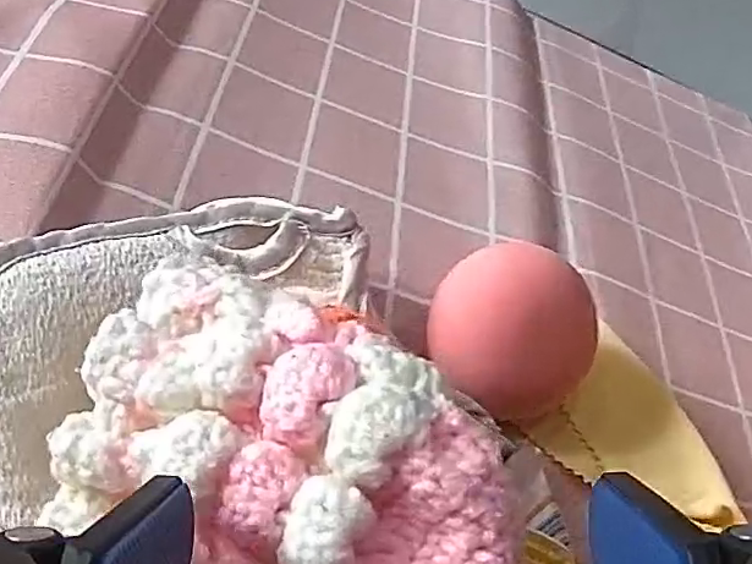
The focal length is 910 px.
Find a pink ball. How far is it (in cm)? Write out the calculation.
Location: (511, 322)
Edges: (445, 276), (582, 377)
Size in the image = √((582 − 445)² + (377 − 276)²) = 170 px
Real size ≈ 5.2 cm
Depth = focal length × real size ÷ size in the image = 910 × 5.2 ÷ 170 = 27.8 cm
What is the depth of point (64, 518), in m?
0.168
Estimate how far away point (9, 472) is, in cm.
19.1
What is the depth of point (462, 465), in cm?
16.3
